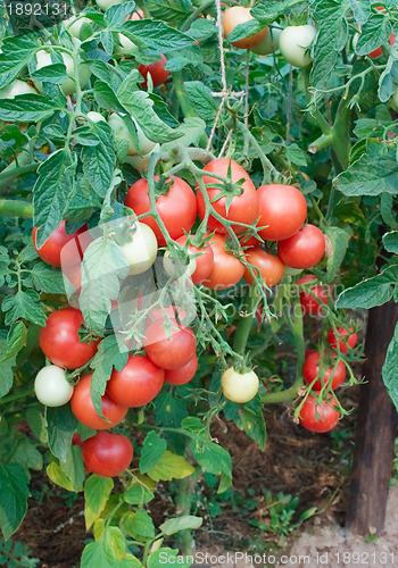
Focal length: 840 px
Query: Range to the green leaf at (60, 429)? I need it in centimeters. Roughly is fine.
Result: It's about 97 cm away.
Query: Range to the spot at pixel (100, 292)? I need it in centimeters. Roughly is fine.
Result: It's about 74 cm away.
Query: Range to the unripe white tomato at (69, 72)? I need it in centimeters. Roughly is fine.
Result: It's about 83 cm away.
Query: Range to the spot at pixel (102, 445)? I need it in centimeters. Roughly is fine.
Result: It's about 109 cm away.
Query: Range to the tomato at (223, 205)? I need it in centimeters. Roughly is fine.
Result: It's about 85 cm away.
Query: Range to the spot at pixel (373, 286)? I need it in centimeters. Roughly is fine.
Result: It's about 98 cm away.
